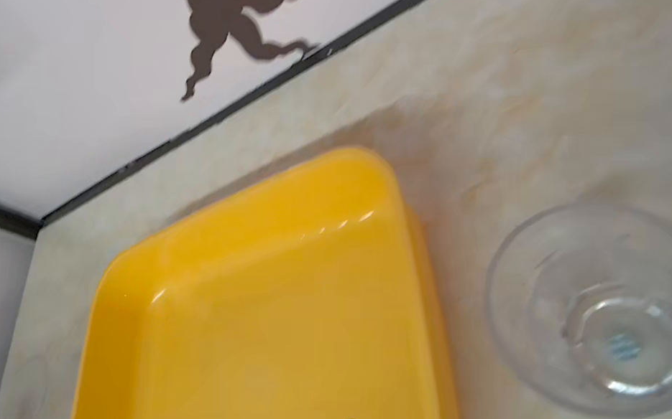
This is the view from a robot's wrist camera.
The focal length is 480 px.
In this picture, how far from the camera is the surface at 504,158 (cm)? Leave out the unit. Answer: 36.2
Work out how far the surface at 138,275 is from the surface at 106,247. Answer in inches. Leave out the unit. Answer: 7.4
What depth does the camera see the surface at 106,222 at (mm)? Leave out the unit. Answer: 652
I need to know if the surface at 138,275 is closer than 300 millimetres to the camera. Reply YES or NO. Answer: NO
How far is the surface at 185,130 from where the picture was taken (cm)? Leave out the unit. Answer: 65.3
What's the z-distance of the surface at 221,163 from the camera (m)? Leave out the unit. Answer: 0.544
